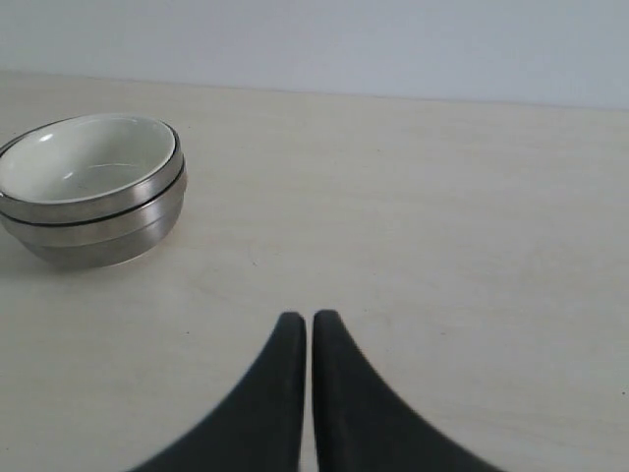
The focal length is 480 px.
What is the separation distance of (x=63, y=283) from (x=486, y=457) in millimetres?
311

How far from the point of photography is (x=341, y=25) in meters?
0.611

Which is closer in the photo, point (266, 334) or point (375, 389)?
point (375, 389)

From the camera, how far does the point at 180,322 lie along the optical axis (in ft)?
1.115

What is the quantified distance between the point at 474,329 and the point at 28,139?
14.45 inches

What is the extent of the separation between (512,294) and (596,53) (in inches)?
15.28

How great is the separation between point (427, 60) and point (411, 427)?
2.006 ft

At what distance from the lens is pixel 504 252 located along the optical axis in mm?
400

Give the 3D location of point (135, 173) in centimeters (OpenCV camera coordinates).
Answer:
(-15.0, -3.6, 41.0)

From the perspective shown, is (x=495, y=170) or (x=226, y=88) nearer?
(x=495, y=170)

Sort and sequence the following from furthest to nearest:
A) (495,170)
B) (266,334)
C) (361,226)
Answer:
(495,170), (361,226), (266,334)

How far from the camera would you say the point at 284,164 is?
0.513 meters

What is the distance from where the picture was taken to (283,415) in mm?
74

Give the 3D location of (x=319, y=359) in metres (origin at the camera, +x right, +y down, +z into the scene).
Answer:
(0.001, 0.028, 0.095)

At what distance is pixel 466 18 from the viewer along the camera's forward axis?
0.585 metres

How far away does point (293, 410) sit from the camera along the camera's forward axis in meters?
0.076

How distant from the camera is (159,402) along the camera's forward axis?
0.289m

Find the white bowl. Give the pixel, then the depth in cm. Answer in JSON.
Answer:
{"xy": [84, 156], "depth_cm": 41.3}
